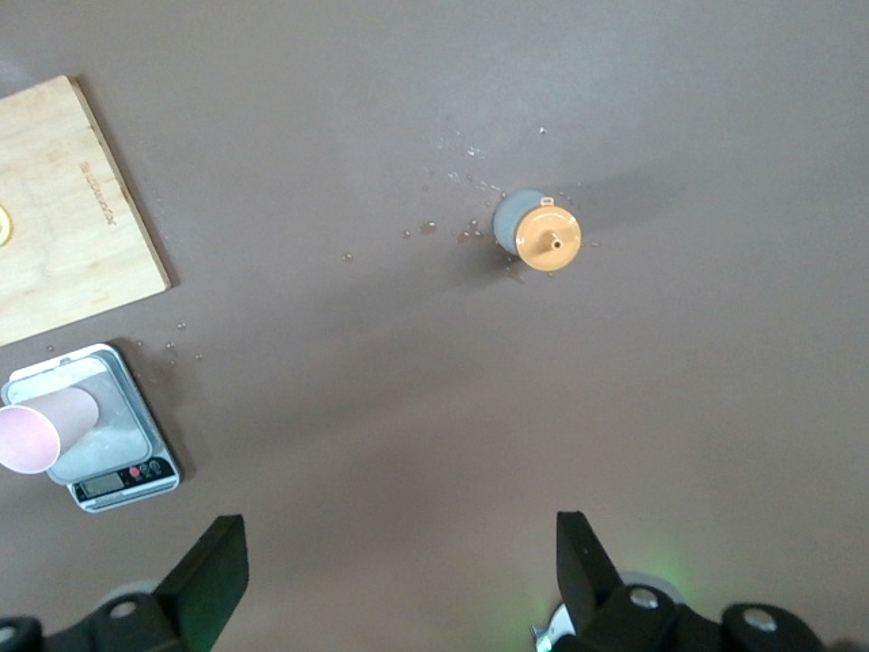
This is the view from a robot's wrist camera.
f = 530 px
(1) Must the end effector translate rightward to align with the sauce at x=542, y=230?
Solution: Yes.
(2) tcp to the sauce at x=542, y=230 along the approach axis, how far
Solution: 276 millimetres.
